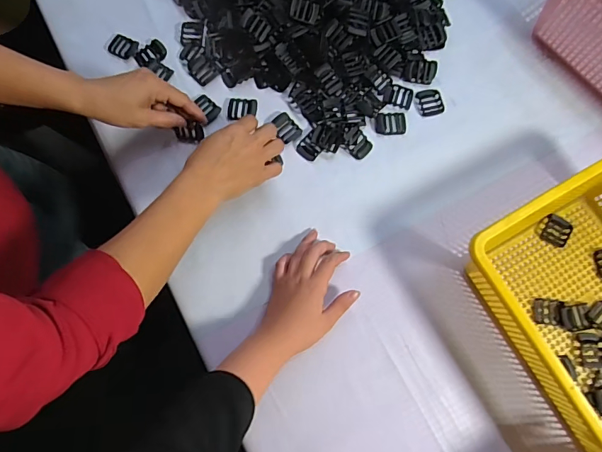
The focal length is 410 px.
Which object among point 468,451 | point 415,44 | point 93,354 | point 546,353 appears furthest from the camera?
point 415,44

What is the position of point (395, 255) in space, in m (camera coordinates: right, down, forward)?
(0.113, 0.035, 0.495)

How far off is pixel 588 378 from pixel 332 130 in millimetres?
403

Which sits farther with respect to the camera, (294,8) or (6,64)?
(294,8)

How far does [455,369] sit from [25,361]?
1.341 feet

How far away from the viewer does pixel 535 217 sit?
0.494 meters

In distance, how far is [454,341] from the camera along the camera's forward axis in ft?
1.545

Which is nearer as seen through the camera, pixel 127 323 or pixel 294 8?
pixel 127 323

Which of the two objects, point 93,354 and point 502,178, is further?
point 502,178

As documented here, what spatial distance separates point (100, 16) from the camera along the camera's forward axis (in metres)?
0.557

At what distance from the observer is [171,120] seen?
1.591ft

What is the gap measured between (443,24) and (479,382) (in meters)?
0.445

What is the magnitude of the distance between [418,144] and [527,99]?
0.500ft

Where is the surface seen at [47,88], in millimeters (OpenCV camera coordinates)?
(-259, -140, 419)

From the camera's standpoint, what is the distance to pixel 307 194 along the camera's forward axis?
0.514 metres

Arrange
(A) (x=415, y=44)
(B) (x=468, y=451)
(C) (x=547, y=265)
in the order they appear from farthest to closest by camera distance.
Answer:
(A) (x=415, y=44), (C) (x=547, y=265), (B) (x=468, y=451)

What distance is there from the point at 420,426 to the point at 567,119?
413 millimetres

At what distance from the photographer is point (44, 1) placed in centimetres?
56.0

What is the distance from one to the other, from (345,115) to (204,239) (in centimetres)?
23.4

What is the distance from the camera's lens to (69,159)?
1.275 meters

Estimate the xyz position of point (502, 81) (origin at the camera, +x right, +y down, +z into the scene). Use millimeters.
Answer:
(264, -189, 540)

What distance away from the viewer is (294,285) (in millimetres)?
450

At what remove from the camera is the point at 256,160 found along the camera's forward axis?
1.458 ft
